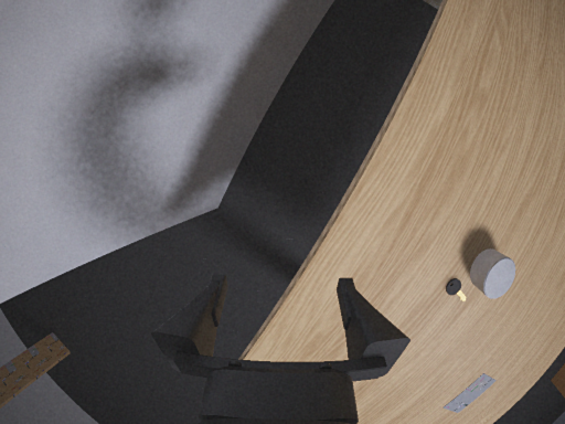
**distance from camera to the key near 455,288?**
8.5 in

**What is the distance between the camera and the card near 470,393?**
9.3 in

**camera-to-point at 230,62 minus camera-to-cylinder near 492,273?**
13.0 in

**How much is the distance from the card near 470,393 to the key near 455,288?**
9.2 in

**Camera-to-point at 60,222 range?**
11.1 in

